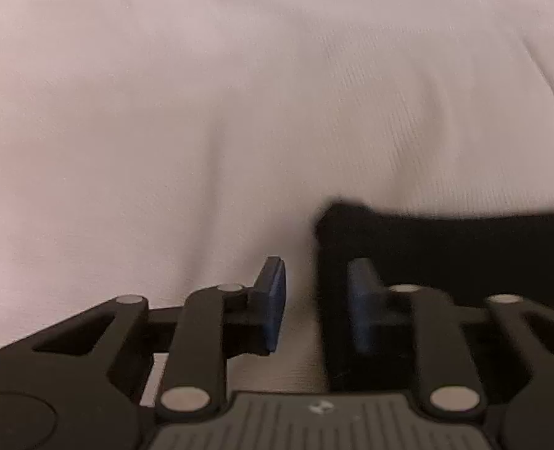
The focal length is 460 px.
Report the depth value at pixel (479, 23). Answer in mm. ~400 mm
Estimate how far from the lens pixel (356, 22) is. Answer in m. ~0.361 m
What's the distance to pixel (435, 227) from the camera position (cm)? ~21.2 cm
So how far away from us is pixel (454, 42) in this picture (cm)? ~37.0 cm
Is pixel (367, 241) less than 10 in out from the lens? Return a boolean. true
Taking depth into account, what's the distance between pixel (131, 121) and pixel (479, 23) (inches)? ~13.9 in
